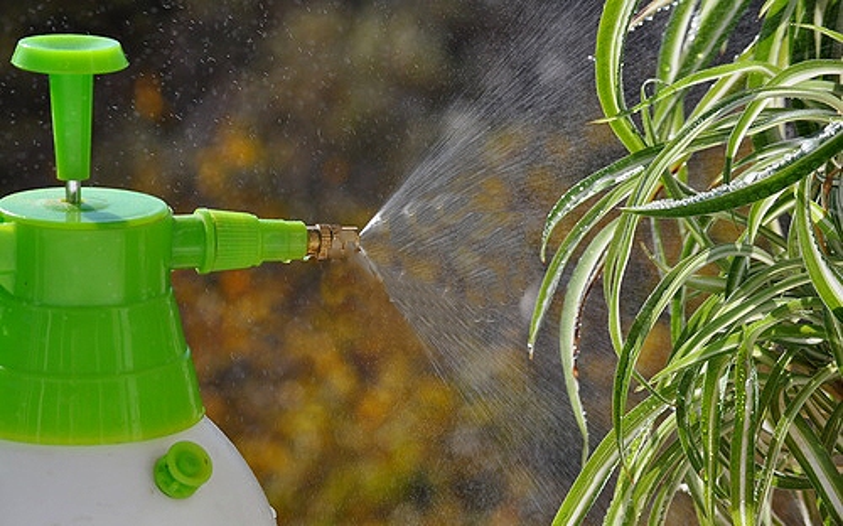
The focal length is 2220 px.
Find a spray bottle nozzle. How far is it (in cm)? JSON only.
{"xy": [332, 241], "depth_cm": 88.9}
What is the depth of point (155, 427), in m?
0.817
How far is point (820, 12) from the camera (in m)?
0.937
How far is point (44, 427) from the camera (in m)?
0.800
